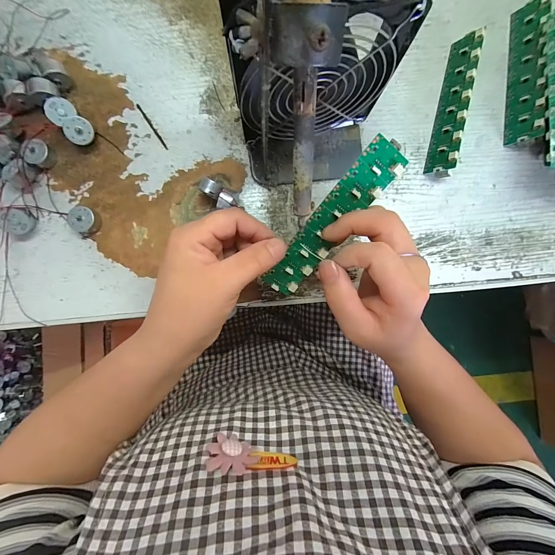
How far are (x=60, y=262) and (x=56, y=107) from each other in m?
0.141

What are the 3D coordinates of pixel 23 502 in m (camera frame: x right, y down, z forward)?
(-0.182, 0.161, 0.196)

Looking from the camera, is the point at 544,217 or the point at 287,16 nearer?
the point at 287,16

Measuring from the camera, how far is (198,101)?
27.0 centimetres

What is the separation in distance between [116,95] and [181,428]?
31.3cm

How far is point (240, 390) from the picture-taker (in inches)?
11.69

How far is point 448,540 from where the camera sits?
0.164 metres

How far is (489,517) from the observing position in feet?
0.690

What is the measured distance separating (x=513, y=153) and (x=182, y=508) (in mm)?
416

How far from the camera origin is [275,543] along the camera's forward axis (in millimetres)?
149

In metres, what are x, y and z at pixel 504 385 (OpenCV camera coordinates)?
(0.819, 0.391, 0.993)

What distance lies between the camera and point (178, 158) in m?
0.269

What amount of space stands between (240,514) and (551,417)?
1350mm

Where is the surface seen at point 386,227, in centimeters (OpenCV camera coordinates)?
(7.2, -3.3, 18.2)

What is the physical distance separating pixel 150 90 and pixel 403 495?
397 millimetres

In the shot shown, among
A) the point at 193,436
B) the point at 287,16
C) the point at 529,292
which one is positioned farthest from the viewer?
the point at 529,292

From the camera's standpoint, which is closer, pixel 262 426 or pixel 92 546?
pixel 92 546

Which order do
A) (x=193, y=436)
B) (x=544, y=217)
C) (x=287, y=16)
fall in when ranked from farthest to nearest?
1. (x=544, y=217)
2. (x=193, y=436)
3. (x=287, y=16)

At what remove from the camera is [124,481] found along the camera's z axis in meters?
0.182

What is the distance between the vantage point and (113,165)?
0.878 feet

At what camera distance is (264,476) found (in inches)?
7.26

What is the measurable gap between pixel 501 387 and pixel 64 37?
140.6 centimetres

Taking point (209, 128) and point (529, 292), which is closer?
point (209, 128)
